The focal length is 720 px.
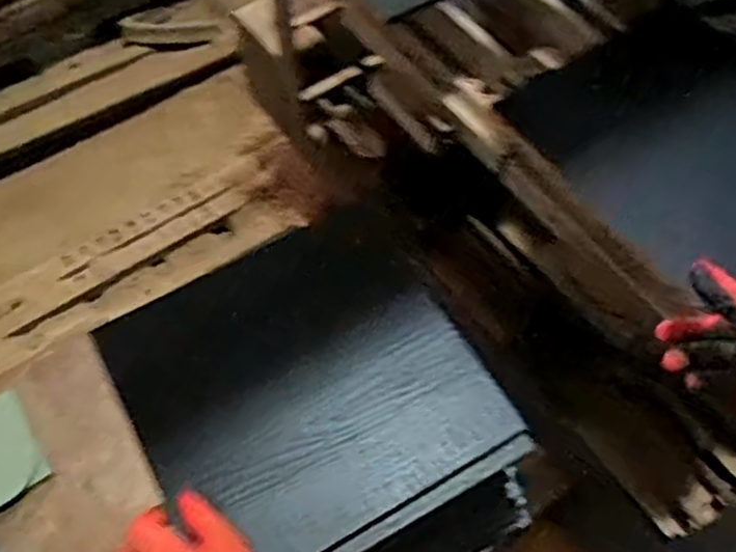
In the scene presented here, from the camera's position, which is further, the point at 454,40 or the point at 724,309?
the point at 454,40

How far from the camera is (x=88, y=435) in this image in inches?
47.74

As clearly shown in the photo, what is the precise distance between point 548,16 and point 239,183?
1068mm

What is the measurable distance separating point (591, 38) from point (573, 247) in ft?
0.751

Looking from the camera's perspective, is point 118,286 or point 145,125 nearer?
point 118,286

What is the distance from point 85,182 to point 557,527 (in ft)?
4.552

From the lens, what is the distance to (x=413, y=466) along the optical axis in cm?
57.2

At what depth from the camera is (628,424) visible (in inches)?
40.41

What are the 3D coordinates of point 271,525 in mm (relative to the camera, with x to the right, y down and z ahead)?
(-75, 194, 553)

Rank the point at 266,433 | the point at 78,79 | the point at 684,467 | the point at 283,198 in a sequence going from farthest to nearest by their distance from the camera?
the point at 78,79, the point at 283,198, the point at 684,467, the point at 266,433

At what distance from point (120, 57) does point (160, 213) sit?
0.565 m

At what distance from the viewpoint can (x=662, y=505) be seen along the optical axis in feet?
3.286

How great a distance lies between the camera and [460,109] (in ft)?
2.985

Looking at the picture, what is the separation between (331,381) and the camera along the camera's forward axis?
621mm

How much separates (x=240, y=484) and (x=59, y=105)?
164.0cm

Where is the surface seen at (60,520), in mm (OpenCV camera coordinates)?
(-484, 385, 1117)

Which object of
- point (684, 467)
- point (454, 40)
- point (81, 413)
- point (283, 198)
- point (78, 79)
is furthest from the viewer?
point (78, 79)

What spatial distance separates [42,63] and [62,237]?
0.514m

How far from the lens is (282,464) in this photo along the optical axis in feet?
1.899

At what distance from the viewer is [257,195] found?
5.472 feet

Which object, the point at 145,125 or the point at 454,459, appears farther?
the point at 145,125

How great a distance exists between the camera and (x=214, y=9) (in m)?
2.176

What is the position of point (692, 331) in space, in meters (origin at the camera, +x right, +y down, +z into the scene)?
(0.268, 0.046, 0.599)
